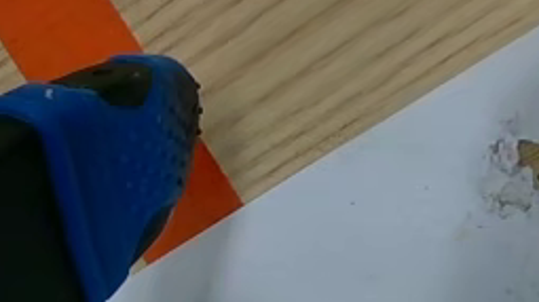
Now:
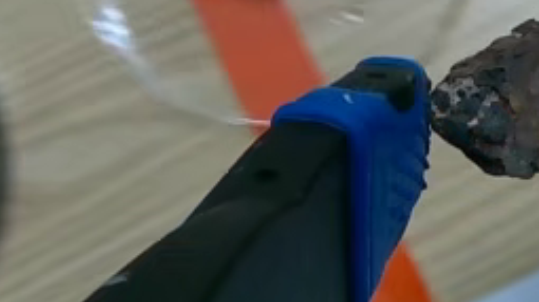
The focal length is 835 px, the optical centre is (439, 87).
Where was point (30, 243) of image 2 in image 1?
out of view
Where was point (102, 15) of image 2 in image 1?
out of view
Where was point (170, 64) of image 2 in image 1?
out of view
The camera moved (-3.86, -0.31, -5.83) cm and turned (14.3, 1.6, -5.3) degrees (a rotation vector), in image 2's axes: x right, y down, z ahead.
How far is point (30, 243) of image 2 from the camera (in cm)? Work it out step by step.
Same point in image 1: out of view, so can't triangulate
Estimated depth ≈ 19.1 cm
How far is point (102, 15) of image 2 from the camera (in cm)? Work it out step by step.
Same point in image 1: out of view, so can't triangulate
Estimated depth ≈ 19.7 cm
